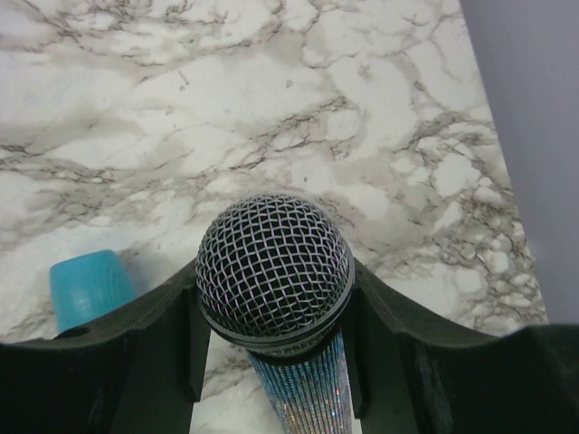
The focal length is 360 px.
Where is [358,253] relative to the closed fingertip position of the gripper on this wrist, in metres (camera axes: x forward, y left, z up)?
(0.154, -0.063, -0.010)

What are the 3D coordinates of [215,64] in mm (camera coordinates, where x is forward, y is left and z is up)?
(286, 62, 125)

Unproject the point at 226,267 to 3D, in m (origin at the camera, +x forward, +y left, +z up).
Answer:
(0.105, 0.019, -0.014)

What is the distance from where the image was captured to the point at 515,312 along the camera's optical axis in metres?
0.35

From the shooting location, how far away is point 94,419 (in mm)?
61

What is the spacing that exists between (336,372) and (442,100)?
31.7 centimetres

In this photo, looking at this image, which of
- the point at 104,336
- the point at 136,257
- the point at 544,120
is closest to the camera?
the point at 104,336

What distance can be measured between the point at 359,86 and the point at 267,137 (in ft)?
0.35

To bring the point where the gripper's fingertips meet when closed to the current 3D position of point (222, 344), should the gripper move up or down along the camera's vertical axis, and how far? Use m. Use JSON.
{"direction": "down", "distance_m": 0.072}

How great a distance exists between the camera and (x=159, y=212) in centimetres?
25.7

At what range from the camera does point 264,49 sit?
30.2 cm

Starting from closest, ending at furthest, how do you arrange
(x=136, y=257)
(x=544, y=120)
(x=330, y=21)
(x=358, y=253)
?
1. (x=136, y=257)
2. (x=358, y=253)
3. (x=330, y=21)
4. (x=544, y=120)

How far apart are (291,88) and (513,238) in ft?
0.88

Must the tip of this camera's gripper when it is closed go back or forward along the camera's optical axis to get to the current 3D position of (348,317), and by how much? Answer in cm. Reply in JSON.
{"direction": "back", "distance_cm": 2.6}

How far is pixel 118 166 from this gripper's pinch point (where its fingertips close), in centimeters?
16.7

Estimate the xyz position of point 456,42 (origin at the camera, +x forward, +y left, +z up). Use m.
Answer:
(0.375, -0.176, 0.188)

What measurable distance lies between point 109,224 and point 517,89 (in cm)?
42.2

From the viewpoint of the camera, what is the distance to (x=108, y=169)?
25.0cm

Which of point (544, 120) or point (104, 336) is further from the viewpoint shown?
point (544, 120)

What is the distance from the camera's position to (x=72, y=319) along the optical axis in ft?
0.64

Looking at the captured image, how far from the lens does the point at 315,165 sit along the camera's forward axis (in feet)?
0.99

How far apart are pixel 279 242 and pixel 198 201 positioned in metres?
0.18

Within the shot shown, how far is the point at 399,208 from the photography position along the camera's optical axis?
1.057ft

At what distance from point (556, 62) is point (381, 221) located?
0.24 metres

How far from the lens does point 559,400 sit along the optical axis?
32 mm

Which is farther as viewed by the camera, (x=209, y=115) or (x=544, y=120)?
(x=544, y=120)

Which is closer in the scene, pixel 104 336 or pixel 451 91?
pixel 104 336
